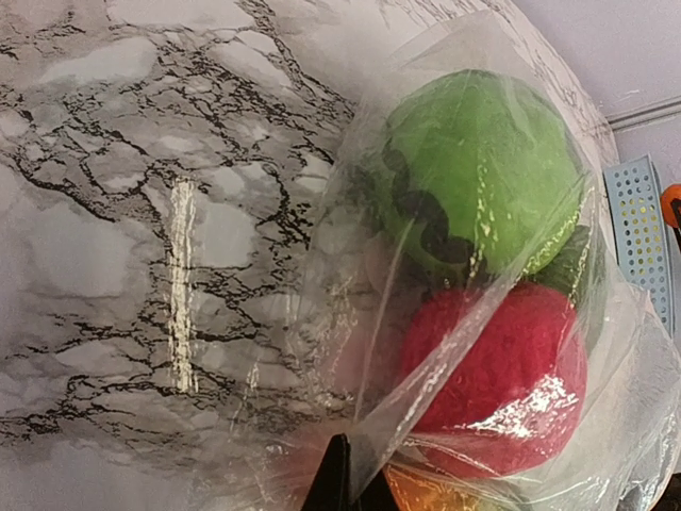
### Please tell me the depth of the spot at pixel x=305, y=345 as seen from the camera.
4.8 in.

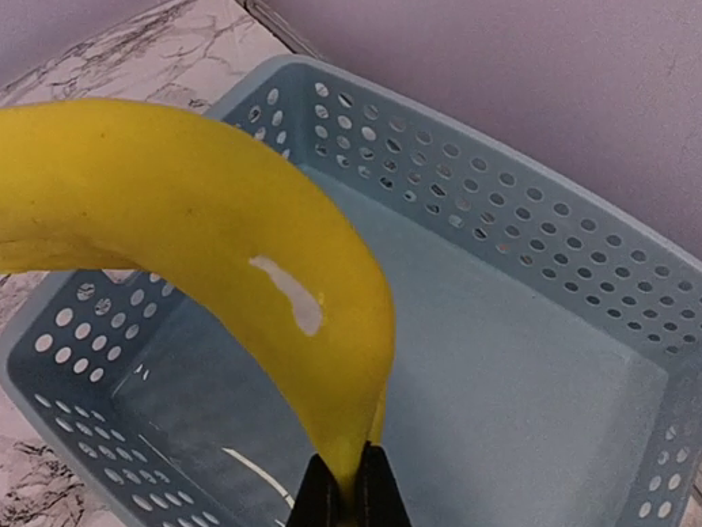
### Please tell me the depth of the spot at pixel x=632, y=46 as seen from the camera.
6.5 in.

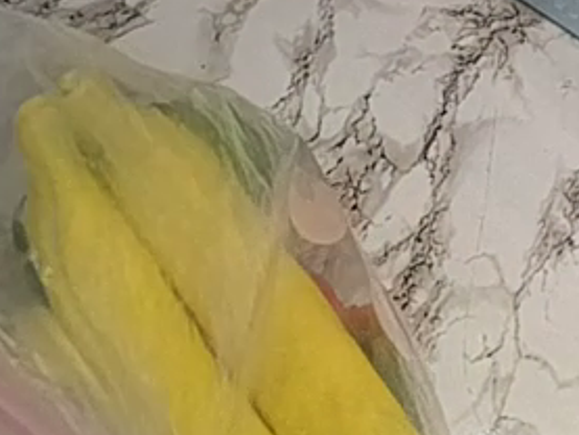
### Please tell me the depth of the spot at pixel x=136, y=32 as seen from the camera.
15.7 in.

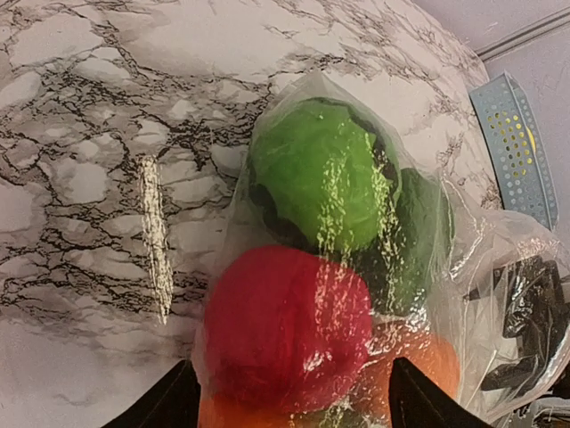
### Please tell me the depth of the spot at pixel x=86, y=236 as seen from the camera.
4.8 in.

